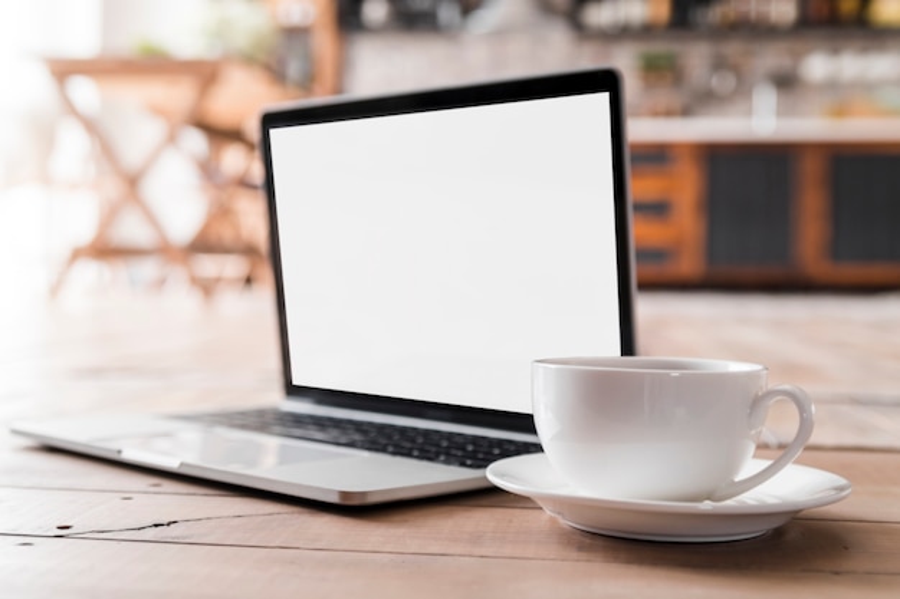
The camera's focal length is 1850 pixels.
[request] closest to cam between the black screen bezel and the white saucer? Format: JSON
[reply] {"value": "white saucer"}
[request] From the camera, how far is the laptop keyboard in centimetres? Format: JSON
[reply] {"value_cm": 104.7}
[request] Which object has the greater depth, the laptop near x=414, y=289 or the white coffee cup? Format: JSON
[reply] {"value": "laptop"}
